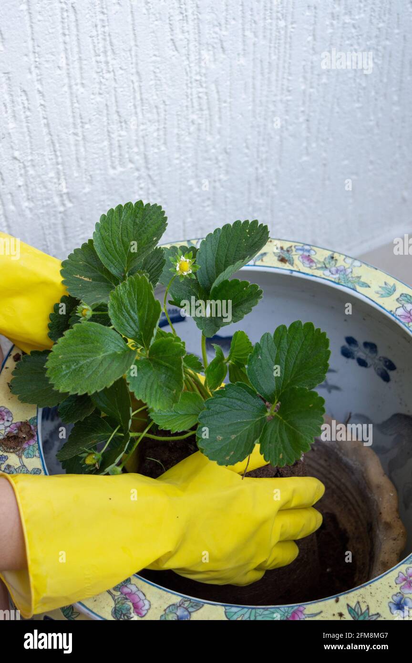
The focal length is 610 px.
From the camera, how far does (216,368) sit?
552 millimetres

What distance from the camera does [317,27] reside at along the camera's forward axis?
3.13 ft

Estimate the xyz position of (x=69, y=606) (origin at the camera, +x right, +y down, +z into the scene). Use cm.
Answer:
(-11, 23, 51)

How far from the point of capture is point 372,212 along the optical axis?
1333 mm

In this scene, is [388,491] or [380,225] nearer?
[388,491]

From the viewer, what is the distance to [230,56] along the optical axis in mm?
886

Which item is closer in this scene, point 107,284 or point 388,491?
point 107,284

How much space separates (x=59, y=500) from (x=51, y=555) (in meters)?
0.04

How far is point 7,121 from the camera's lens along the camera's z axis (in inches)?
28.7

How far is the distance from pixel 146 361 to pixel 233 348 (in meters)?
0.11

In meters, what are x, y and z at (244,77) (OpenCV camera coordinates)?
(0.06, -0.38, 0.93)

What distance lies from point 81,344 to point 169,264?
0.54 feet

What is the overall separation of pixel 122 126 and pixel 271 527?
0.57m

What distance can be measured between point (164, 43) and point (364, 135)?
50 cm

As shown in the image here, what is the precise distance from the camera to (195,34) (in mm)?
831

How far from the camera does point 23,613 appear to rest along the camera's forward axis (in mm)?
500

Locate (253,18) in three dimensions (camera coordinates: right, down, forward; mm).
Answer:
(68, -446, 872)

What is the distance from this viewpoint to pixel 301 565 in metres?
0.69

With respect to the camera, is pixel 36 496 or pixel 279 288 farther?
pixel 279 288

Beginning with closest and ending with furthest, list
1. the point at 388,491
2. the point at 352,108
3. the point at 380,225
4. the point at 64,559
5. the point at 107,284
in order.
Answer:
the point at 64,559
the point at 107,284
the point at 388,491
the point at 352,108
the point at 380,225

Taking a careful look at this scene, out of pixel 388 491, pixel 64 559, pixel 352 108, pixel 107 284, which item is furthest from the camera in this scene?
pixel 352 108

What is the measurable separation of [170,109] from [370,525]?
0.62 metres

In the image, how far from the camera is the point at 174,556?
547mm
